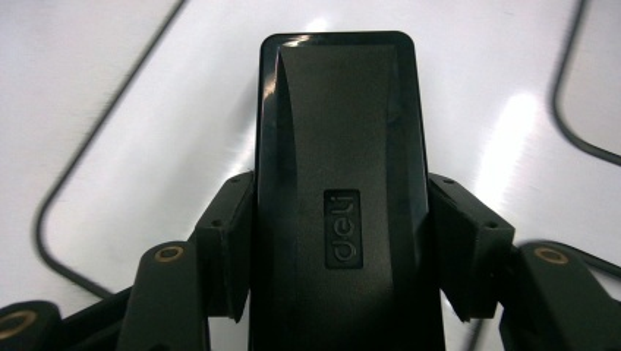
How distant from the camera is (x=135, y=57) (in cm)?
14.2

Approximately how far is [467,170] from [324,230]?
0.071 metres

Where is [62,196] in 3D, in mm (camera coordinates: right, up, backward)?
(-99, -8, -125)

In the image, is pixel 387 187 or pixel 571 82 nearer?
pixel 387 187

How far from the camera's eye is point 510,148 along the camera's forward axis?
0.119 meters

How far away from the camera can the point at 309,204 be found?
7.8 cm

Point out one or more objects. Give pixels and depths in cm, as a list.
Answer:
- black block-shaped eraser [337, 182]: 7.9 cm

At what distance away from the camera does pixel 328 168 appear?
0.264 ft

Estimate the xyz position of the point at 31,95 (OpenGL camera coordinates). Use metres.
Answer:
(-0.124, 0.036, -0.140)

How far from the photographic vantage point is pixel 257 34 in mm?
138

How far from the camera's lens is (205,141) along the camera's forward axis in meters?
0.127

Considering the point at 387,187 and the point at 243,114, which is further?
the point at 243,114

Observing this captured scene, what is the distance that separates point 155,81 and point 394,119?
0.105 meters

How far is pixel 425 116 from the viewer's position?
124 mm

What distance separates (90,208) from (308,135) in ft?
0.319

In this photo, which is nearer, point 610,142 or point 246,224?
point 246,224

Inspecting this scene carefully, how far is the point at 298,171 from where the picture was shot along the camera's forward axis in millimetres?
80

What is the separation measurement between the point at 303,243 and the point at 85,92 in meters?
0.128
